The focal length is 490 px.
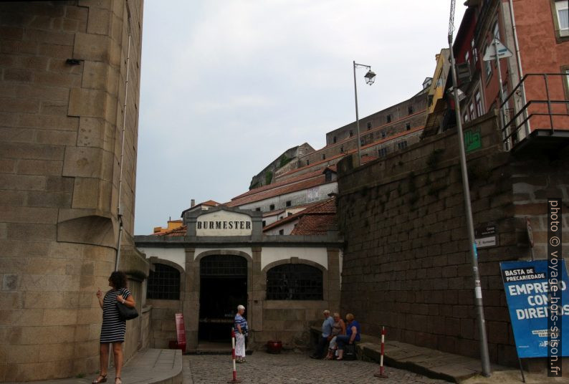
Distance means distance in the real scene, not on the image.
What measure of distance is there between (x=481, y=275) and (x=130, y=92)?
28.9 ft

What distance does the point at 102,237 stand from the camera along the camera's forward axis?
823cm

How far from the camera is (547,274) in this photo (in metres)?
9.12

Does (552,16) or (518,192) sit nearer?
(518,192)

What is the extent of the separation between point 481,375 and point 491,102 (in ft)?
47.2

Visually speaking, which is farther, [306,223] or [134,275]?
[306,223]

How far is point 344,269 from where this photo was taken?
19391 mm

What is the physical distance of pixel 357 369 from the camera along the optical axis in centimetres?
1159

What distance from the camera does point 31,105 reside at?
8016mm

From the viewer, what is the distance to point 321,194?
46.5m

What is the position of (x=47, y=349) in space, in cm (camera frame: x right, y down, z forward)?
(-357, 237, 737)

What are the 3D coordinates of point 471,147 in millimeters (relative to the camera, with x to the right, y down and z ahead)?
(4504, -1081, 11789)

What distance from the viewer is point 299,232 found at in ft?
74.2

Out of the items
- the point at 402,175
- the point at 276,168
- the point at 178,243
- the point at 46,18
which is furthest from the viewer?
the point at 276,168

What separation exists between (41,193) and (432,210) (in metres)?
9.50

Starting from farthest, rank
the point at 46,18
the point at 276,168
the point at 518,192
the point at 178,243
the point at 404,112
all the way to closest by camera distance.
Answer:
the point at 276,168, the point at 404,112, the point at 178,243, the point at 518,192, the point at 46,18

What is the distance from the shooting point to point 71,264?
778cm

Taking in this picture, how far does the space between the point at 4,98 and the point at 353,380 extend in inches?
321

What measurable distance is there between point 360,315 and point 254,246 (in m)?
5.23

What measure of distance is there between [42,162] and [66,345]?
2.92m

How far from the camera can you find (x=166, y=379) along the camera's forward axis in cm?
771

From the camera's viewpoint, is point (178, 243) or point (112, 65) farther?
point (178, 243)

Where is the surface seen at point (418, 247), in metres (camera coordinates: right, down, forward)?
(3.73, 1.55, 13.65)
